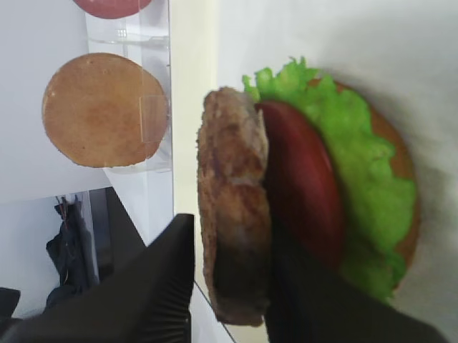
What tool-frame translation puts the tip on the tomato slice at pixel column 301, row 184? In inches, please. That's 0.9 inches to the right, 0.8 inches up and 0.1 inches back.
